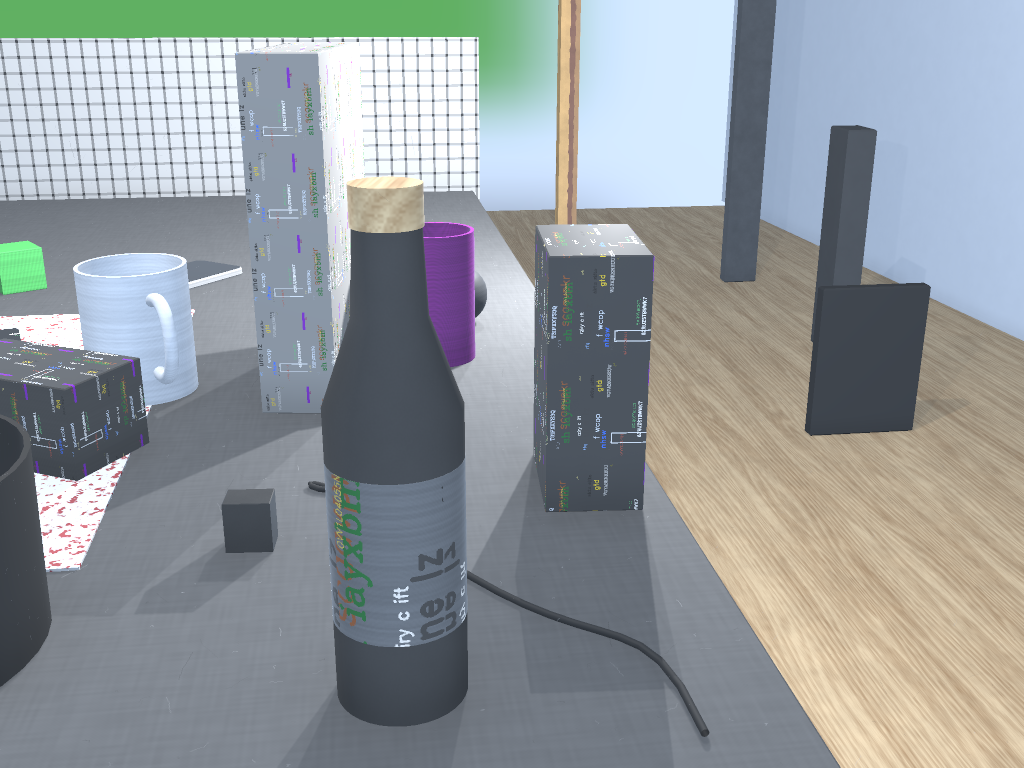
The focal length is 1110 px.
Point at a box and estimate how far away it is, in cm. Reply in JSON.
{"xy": [591, 365], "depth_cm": 65.1}
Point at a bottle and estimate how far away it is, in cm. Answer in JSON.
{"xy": [395, 476], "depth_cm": 44.2}
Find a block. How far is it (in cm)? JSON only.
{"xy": [250, 520], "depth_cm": 62.5}
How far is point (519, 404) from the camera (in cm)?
86.3
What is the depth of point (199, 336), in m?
1.034
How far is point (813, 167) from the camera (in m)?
4.627
